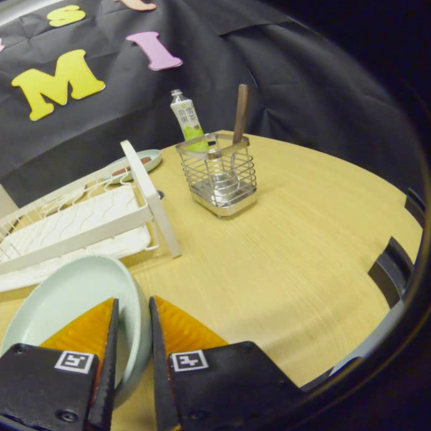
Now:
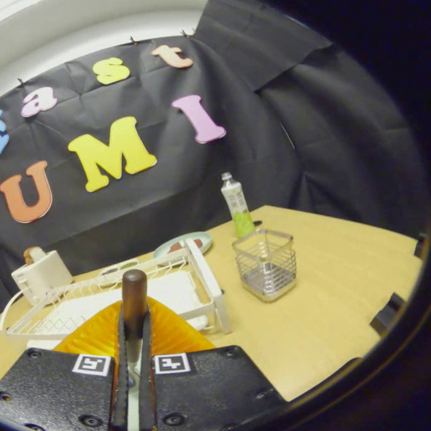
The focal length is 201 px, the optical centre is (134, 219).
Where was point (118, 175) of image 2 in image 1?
[63, 101]
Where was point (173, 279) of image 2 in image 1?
[115, 195]
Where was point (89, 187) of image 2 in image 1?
[33, 116]
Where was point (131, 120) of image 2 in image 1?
[80, 52]
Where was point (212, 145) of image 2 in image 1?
[166, 73]
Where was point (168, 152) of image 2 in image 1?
[118, 77]
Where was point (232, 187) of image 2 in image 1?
[181, 102]
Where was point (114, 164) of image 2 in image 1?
[60, 92]
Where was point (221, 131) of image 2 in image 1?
[177, 61]
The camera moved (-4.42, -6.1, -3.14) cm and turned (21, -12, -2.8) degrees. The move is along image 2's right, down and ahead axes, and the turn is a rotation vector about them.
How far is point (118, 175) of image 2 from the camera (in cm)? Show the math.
Match in image 1: (63, 101)
Lens distortion: too large to triangulate
Depth by eye: about 89.3 cm
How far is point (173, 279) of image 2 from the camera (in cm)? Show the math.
Match in image 1: (115, 195)
Lens distortion: too large to triangulate
Depth by eye: about 45.9 cm
